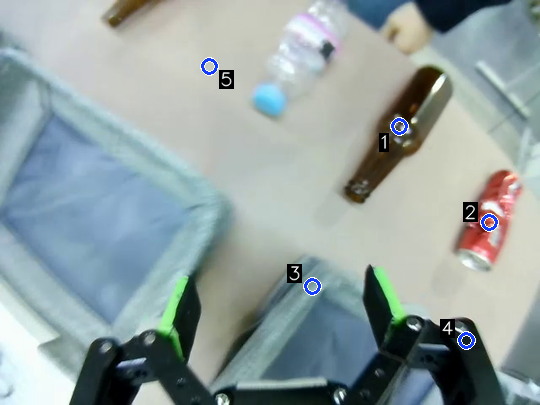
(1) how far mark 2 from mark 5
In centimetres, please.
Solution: 37.1 centimetres
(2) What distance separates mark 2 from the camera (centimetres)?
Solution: 29.6 centimetres
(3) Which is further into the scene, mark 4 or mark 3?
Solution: mark 3
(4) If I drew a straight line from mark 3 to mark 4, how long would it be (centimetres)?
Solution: 13.0 centimetres
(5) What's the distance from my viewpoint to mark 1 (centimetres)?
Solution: 28.4 centimetres
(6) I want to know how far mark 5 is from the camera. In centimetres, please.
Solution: 31.8 centimetres
